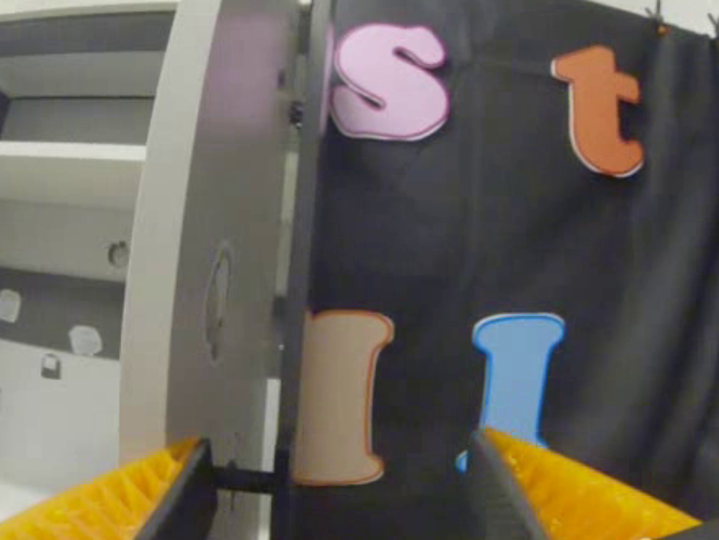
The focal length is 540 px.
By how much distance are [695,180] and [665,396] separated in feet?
1.46

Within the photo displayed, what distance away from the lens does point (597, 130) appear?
0.82m

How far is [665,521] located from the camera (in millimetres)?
89

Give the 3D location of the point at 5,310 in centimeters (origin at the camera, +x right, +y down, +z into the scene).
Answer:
(-51.4, 8.0, 64.4)

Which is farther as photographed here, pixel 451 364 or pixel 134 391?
pixel 451 364

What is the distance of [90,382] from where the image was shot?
67.1cm

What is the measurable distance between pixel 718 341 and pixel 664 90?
0.55 meters

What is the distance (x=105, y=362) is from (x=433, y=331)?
48.6 cm

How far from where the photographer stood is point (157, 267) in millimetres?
138

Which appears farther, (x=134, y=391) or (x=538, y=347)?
(x=538, y=347)

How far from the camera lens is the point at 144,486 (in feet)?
0.38

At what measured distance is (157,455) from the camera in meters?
0.13

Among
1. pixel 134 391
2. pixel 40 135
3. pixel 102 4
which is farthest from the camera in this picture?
pixel 40 135

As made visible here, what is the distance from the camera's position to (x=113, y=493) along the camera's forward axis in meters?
0.11

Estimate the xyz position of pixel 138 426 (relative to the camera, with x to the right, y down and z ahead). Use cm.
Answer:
(-6.0, 5.1, 13.2)

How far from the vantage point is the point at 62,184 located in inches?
20.01

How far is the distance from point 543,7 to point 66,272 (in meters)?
1.00

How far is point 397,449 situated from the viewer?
781 mm

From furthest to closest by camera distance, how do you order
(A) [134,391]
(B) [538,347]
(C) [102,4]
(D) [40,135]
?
(B) [538,347]
(D) [40,135]
(C) [102,4]
(A) [134,391]

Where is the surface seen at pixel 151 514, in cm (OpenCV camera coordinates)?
(-4.7, 6.6, 10.4)

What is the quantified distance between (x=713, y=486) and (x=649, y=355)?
0.34 meters

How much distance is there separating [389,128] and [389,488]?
0.65 m
